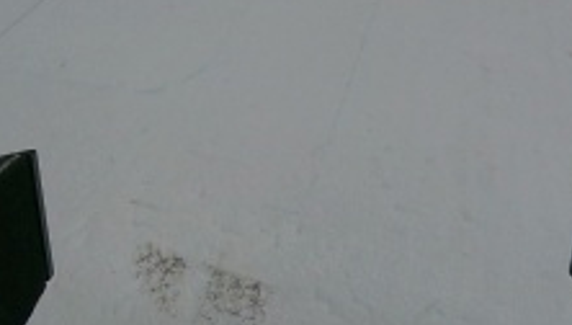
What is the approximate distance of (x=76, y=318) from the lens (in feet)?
0.591

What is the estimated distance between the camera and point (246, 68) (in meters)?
0.279

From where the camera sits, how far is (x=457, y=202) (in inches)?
8.45

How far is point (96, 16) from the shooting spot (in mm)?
321

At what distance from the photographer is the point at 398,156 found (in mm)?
233

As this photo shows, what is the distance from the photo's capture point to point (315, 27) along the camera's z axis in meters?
0.306

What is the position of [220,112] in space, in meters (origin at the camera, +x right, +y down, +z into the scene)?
(-0.030, -0.023, 0.255)

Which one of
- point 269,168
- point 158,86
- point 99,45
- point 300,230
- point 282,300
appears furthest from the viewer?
point 99,45

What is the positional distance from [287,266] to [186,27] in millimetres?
169

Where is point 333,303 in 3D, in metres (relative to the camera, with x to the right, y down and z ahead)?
(0.015, 0.045, 0.184)

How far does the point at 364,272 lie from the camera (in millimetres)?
193

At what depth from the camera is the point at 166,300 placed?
0.606ft

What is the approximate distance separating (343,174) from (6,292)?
0.531 feet

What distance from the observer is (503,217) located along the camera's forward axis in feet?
0.686

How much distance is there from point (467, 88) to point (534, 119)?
0.107 ft

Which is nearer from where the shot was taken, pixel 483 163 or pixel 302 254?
pixel 302 254

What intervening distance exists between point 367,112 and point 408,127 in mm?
20

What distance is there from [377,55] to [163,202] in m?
0.136

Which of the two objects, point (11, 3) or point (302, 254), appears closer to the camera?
point (302, 254)

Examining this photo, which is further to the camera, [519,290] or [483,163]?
[483,163]

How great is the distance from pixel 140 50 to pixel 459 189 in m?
0.177

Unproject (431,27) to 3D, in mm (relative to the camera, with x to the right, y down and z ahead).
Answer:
(78, -73, 305)

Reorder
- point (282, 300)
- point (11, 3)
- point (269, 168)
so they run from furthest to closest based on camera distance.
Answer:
point (11, 3), point (269, 168), point (282, 300)
